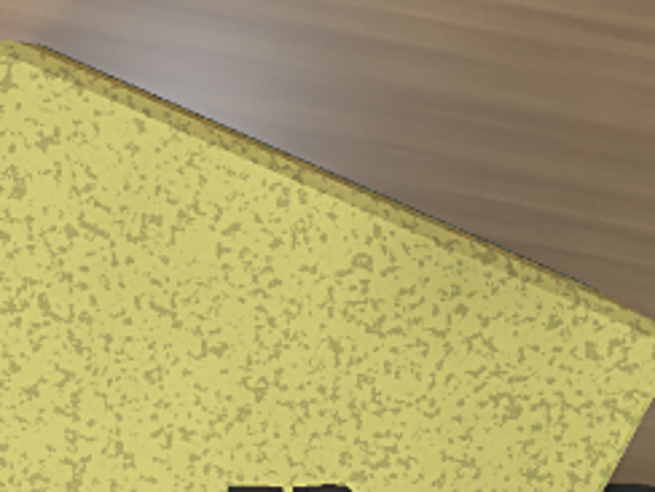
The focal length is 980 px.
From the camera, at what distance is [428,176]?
16.5 cm

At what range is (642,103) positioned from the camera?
6.63 inches

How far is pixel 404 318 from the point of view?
138mm

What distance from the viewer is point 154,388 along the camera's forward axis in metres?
0.13

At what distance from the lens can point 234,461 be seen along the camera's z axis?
5.43 inches

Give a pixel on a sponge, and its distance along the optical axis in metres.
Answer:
(224,350), 0.135 metres
